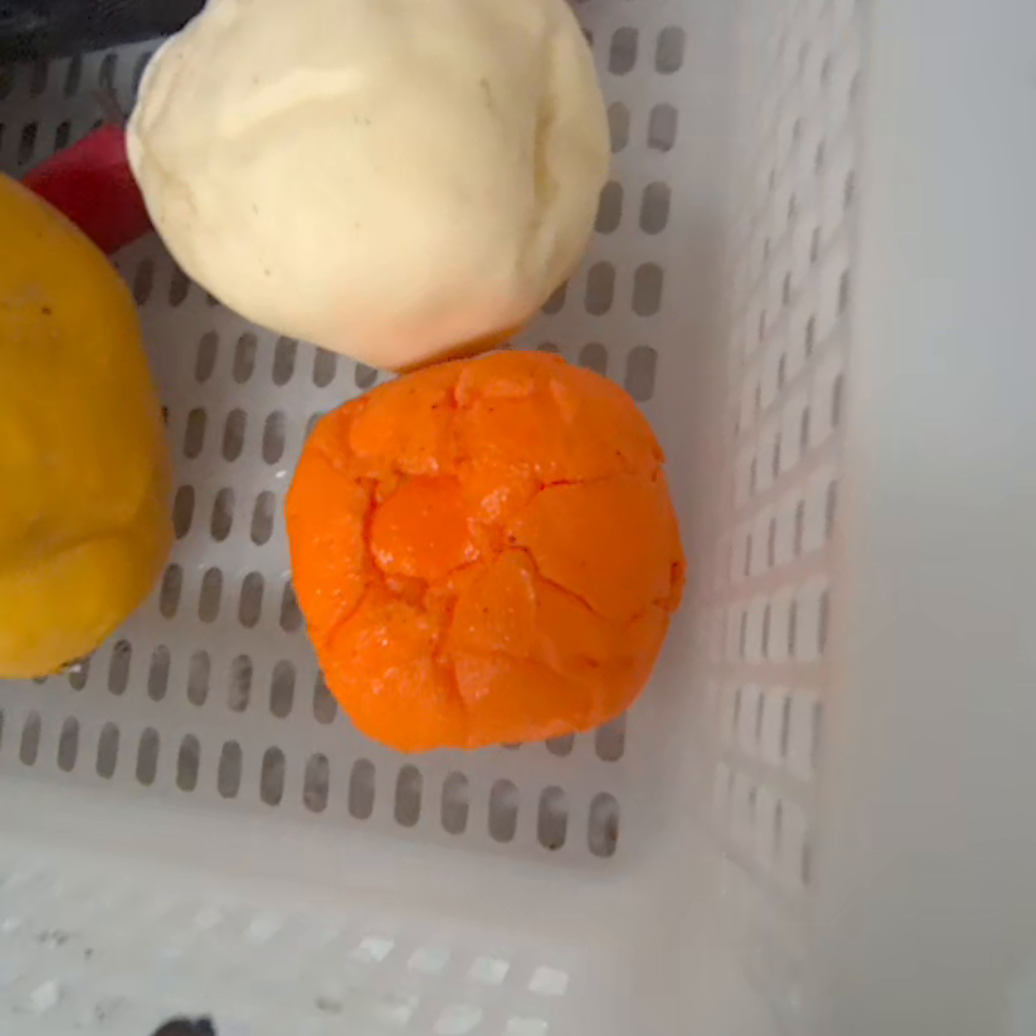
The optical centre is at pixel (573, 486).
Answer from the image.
**Question:** I need the 3D location of the orange ball in the camera's coordinate frame (x right, y down, z forward). What is it in millimetres?
**Answer:** (-12, 2, 146)

